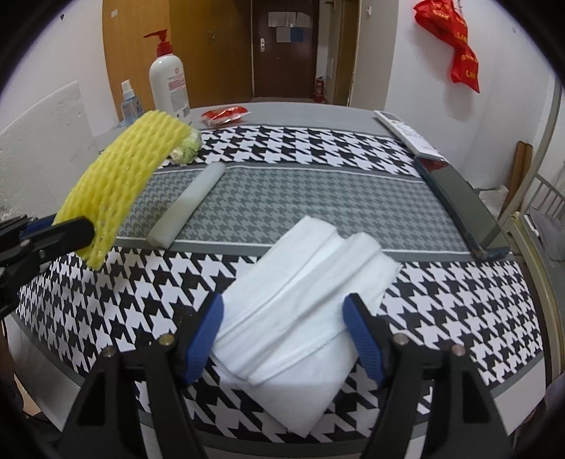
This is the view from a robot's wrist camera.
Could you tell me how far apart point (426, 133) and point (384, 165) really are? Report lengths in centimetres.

roughly 126.4 centimetres

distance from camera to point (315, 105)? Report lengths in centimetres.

roughly 39.6 centimetres

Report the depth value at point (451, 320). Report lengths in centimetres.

roughly 11.2 centimetres

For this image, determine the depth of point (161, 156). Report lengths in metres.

roughly 0.110 metres

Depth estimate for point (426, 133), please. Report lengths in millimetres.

roughly 1035 millimetres

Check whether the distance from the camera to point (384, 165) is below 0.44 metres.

yes

